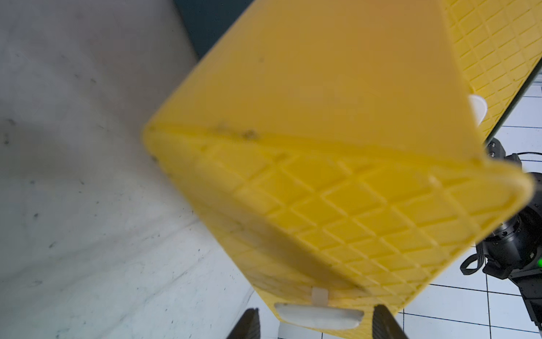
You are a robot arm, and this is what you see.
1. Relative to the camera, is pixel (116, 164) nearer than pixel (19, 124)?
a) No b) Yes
a
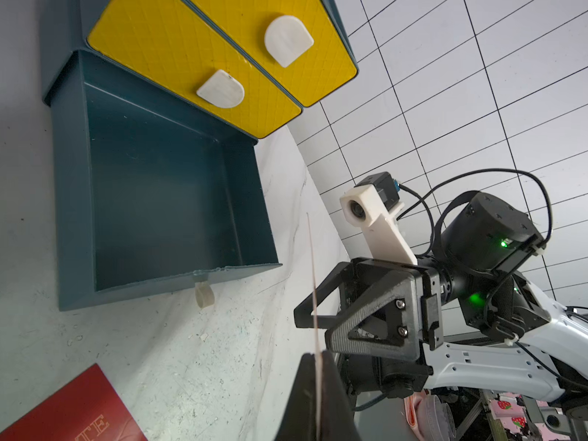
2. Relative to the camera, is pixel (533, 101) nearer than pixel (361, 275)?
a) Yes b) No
b
